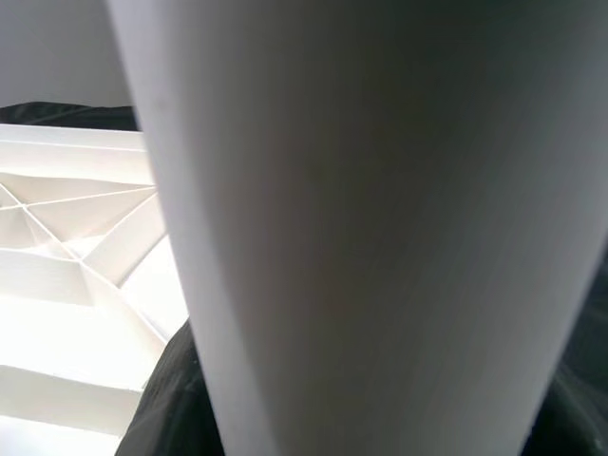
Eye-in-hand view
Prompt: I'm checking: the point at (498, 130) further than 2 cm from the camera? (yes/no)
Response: Yes

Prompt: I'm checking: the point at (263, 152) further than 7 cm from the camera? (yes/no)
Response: No

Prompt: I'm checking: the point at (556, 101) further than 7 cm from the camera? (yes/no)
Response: No

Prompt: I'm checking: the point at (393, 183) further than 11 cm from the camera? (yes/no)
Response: No

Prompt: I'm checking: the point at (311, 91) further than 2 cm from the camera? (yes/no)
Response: Yes

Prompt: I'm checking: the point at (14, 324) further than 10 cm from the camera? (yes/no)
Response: Yes

